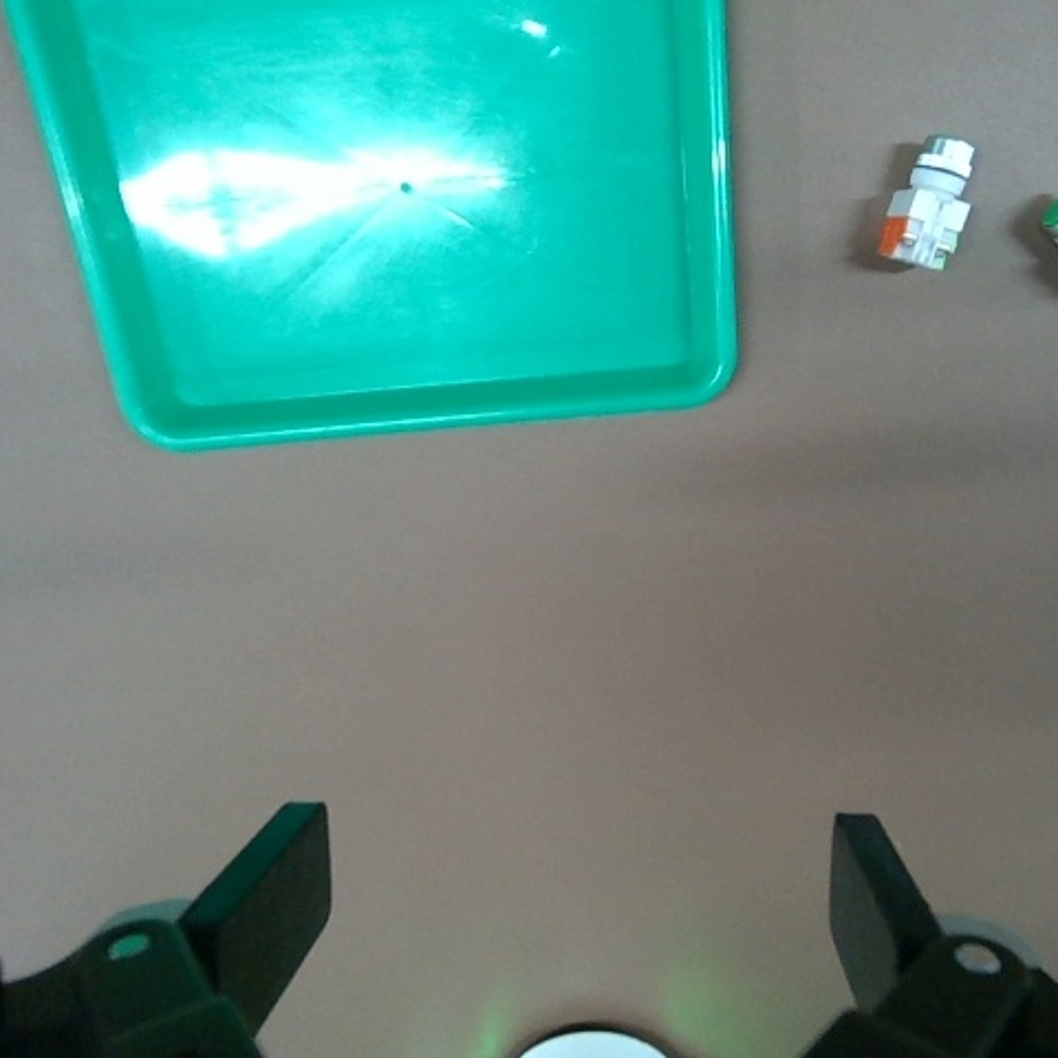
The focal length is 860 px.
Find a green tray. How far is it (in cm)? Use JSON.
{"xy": [411, 199], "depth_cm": 45.3}
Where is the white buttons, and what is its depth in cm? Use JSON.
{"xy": [926, 212], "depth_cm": 43.6}
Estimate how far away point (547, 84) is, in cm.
43.7
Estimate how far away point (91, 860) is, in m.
0.590
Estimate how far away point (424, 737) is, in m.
0.568
